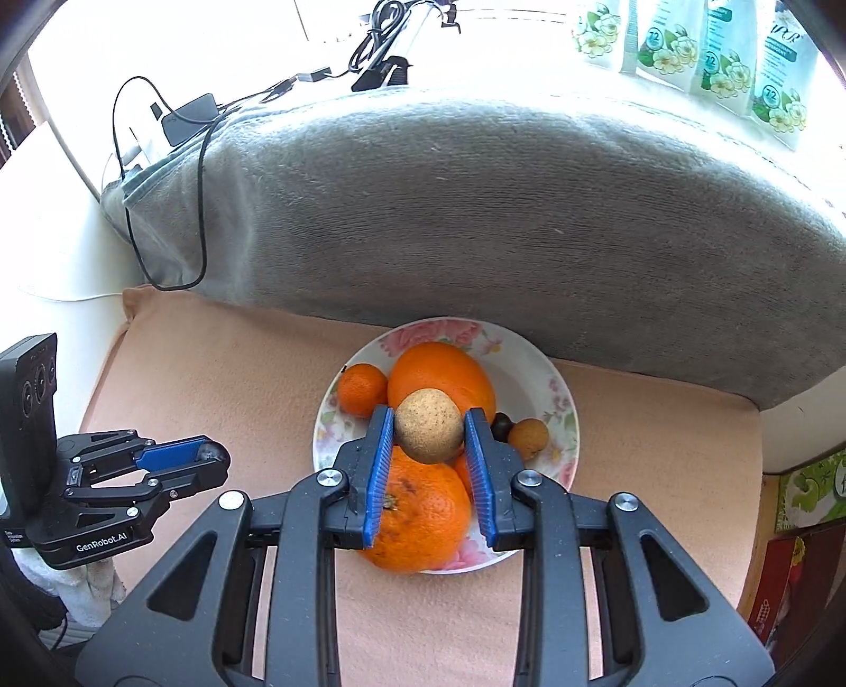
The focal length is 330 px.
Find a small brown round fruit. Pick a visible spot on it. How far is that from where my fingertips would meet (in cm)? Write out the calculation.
Where the fingertips would meet: pixel (427, 423), depth ≈ 12.9 cm
Small brown round fruit: pixel (427, 420), depth ≈ 11.6 cm
Ahead = object depth − fingertip depth = 11.6 − 12.9 = -1.3 cm
Right of the fingertips ≈ 0.0 cm
Down from the fingertips ≈ -0.5 cm
Distance = √(ahead² + right² + down²) = √((-1.3)² + 0.0² + (-0.5)²) = 1.4 cm
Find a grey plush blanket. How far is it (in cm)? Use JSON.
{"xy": [627, 237], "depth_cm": 11.6}
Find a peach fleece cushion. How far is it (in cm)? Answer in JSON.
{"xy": [245, 378], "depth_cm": 28.3}
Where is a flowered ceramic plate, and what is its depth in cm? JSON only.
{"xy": [530, 387], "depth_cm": 21.3}
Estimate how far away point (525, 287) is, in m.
0.170
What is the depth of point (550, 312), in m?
0.184
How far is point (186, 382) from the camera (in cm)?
29.5
